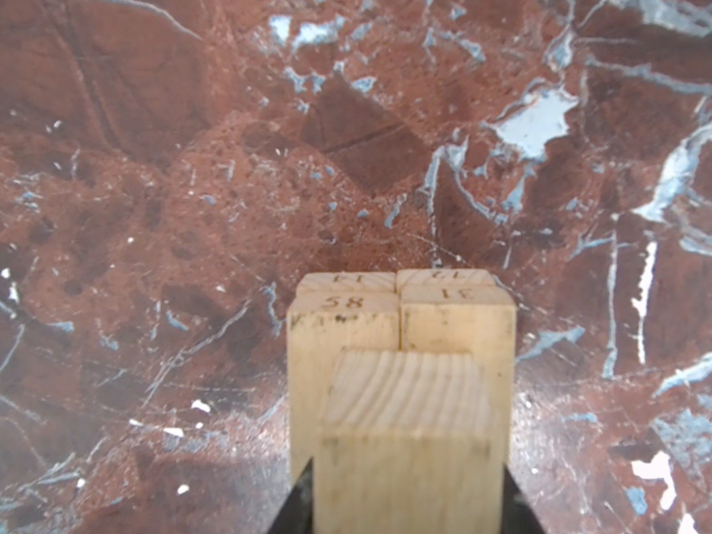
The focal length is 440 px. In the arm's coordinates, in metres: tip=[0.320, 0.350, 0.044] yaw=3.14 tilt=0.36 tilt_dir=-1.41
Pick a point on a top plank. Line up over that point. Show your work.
Top plank: pixel (405, 405)
Spot straight below the gripper: (393, 474)
Error right in the image ≈ 0.004 m
Error up in the image ≈ 0.025 m
Image right, in the arm's axes = (cos(yaw), sin(yaw)) = (cos(3.14), sin(3.14)) = (-1.000, 0.002)
Image up, in the arm's axes = (-sin(yaw), cos(yaw)) = (-0.002, -1.000)
Move = error right × image right + error up × image up = 0.004 × (-1.000, 0.002) + 0.025 × (-0.002, -1.000) = (-0.004, -0.025) m
New position = tip + move = (0.320, 0.350) + (-0.004, -0.025) = (0.316, 0.325) m
Distance to move = √((-0.004)² + (-0.025)²) = 0.025 m
Lined up already (within 0.02 m)? 0.025 ≥ 0.02, so no
